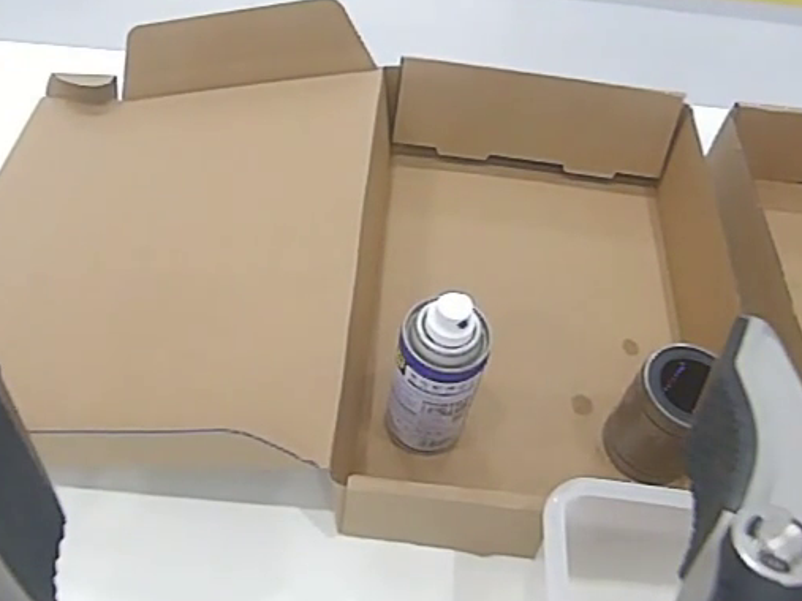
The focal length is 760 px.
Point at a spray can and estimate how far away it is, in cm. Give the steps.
Location: (446, 343)
Edge pixels: (395, 364), (480, 379)
Span in the image = √((480 - 395)² + (379 - 364)²) = 86 px
Actual span ≈ 4.1 cm
Depth = focal length · actual span / span in the image = 760 · 4.1 / 86 = 36.2 cm
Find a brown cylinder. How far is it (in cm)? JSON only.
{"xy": [644, 437], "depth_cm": 39.5}
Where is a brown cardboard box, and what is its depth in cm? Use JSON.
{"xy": [193, 263], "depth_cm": 44.9}
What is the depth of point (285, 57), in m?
0.541
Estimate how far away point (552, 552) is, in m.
0.301
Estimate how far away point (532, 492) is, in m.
0.415
